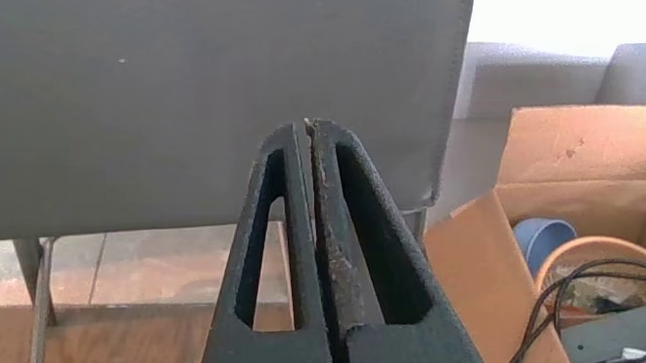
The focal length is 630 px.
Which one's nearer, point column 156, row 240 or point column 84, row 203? point column 84, row 203
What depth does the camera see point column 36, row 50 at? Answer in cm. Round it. 27
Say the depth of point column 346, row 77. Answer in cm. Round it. 31
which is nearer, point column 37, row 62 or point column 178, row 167 point column 37, row 62
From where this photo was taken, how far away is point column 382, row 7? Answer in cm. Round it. 29
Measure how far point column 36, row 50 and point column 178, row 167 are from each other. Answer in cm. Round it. 9
